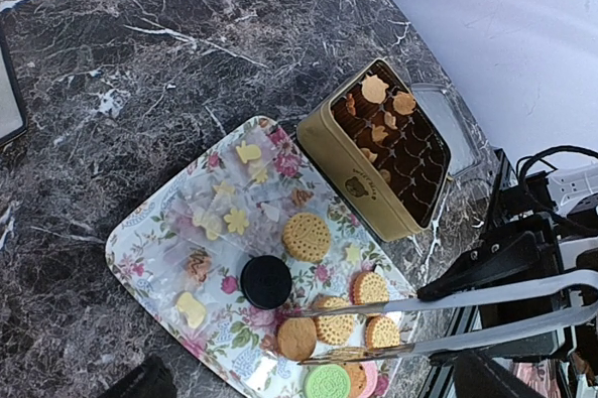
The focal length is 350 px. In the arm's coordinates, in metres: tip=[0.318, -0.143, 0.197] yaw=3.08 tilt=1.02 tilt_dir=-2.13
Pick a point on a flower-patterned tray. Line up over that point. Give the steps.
Flower-patterned tray: at (149, 248)
Going straight down, the gripper lands at: (166, 350)
Error right in the picture: about -0.021 m
Error up in the picture: about 0.076 m
Picture right, in the arm's axes = (cos(yaw), sin(yaw)) = (cos(3.08), sin(3.08)) = (-0.998, 0.062)
Picture up, in the arm's axes = (-sin(yaw), cos(yaw)) = (-0.062, -0.998)
Move = error right * picture right + error up * picture up = -0.021 * (-0.998, 0.062) + 0.076 * (-0.062, -0.998) = (0.016, -0.077) m
Target = tip + move = (0.318, -0.143) + (0.016, -0.077) = (0.334, -0.220) m
Distance to move = sqrt(0.016^2 + (-0.077)^2) = 0.079 m
Lined up before moving (within 0.02 m)? 0.079 >= 0.02, so no
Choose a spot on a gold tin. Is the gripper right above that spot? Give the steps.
Gold tin: at (324, 139)
Going straight down, the gripper lands at: (166, 350)
Error right in the picture: about 0.128 m
Error up in the picture: about 0.209 m
Picture right, in the arm's axes = (cos(yaw), sin(yaw)) = (cos(3.08), sin(3.08)) = (-0.998, 0.062)
Picture up, in the arm's axes = (-sin(yaw), cos(yaw)) = (-0.062, -0.998)
Move = error right * picture right + error up * picture up = 0.128 * (-0.998, 0.062) + 0.209 * (-0.062, -0.998) = (-0.141, -0.201) m
Target = tip + move = (0.318, -0.143) + (-0.141, -0.201) = (0.177, -0.344) m
Distance to move = sqrt((-0.141)^2 + (-0.201)^2) = 0.246 m
Lined up (within 0.02 m)? 0.246 >= 0.02, so no
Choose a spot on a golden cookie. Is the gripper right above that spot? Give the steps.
Golden cookie: at (307, 233)
Going straight down, the gripper lands at: (166, 350)
Error right in the picture: about 0.119 m
Error up in the picture: about 0.113 m
Picture right, in the arm's axes = (cos(yaw), sin(yaw)) = (cos(3.08), sin(3.08)) = (-0.998, 0.062)
Picture up, in the arm's axes = (-sin(yaw), cos(yaw)) = (-0.062, -0.998)
Move = error right * picture right + error up * picture up = 0.119 * (-0.998, 0.062) + 0.113 * (-0.062, -0.998) = (-0.126, -0.105) m
Target = tip + move = (0.318, -0.143) + (-0.126, -0.105) = (0.192, -0.248) m
Distance to move = sqrt((-0.126)^2 + (-0.105)^2) = 0.164 m
Lined up (within 0.02 m)? 0.164 >= 0.02, so no
